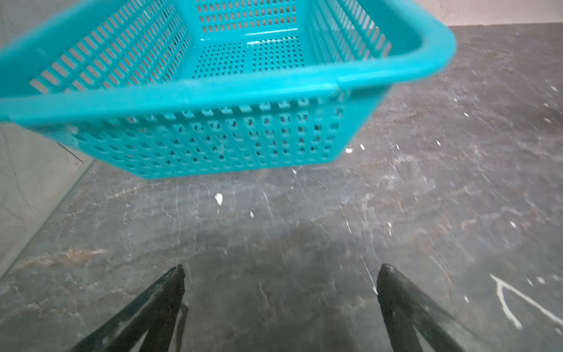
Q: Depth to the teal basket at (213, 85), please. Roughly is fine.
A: The camera is 8 cm from the teal basket at (213, 85).
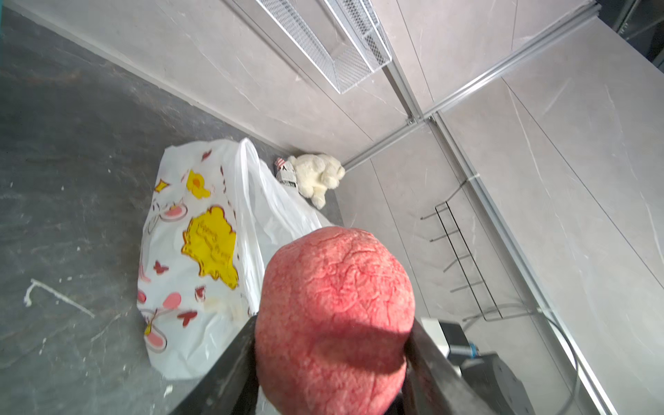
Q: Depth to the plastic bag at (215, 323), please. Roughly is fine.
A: The camera is 28 cm from the plastic bag at (215, 323).
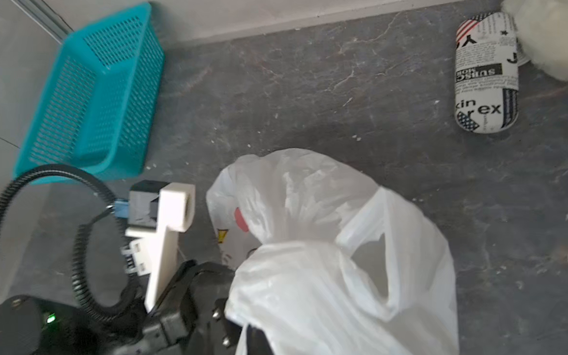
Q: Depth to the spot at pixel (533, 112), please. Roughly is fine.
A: The camera is 43 cm from the spot at pixel (533, 112).
